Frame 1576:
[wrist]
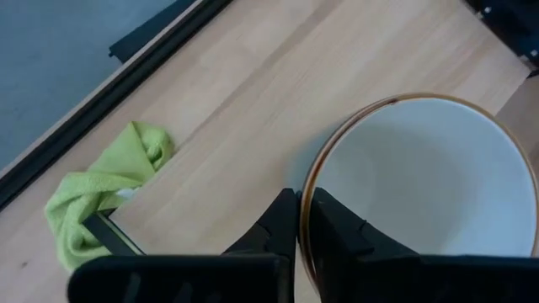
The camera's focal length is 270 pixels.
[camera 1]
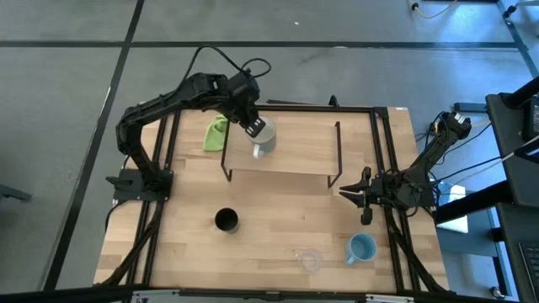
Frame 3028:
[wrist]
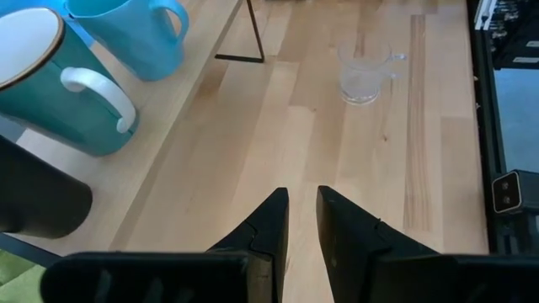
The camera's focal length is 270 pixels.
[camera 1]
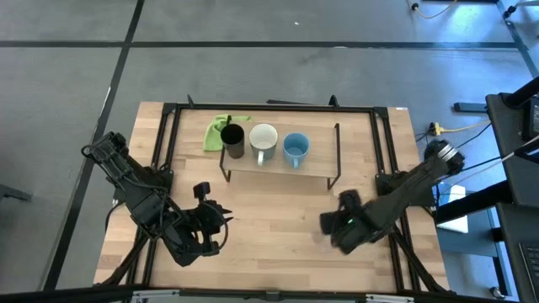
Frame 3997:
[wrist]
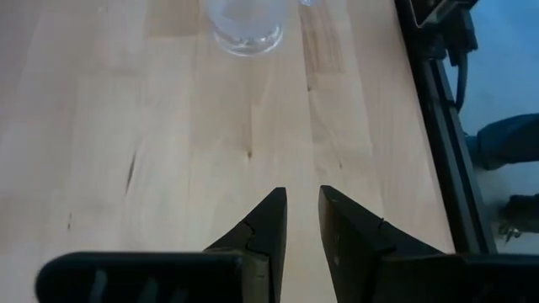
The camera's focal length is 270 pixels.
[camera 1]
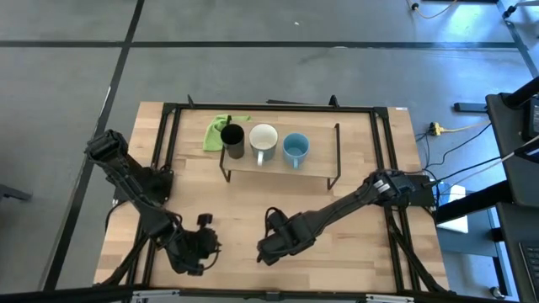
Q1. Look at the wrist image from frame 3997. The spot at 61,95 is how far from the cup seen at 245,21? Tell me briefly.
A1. Best guess: 16.8cm.

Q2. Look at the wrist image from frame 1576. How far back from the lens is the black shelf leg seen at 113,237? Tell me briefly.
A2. Approximately 19.2cm.

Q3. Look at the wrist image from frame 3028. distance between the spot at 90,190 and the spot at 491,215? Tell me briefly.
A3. Close to 47.4cm.

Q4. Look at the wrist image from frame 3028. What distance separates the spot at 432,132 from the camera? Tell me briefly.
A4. 41.1cm from the camera.

